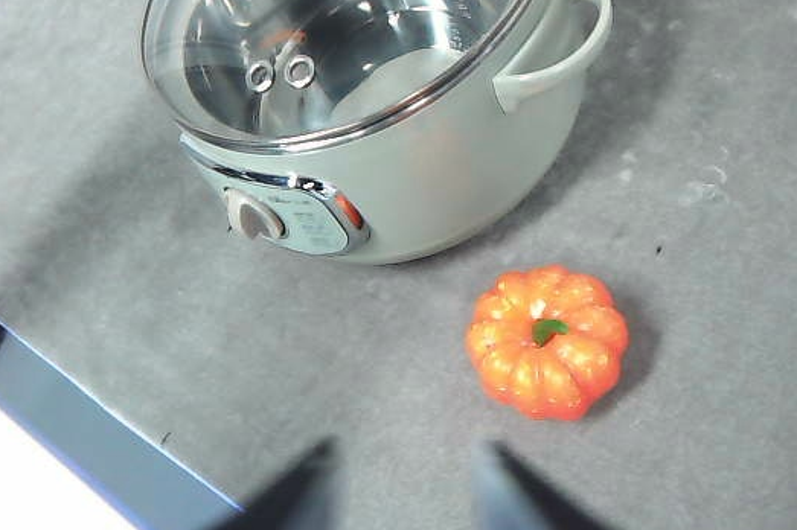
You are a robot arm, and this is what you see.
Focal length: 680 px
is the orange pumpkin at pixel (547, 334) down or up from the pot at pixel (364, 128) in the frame down
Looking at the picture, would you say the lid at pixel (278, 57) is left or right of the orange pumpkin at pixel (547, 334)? left
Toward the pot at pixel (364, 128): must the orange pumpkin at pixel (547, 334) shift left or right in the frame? left
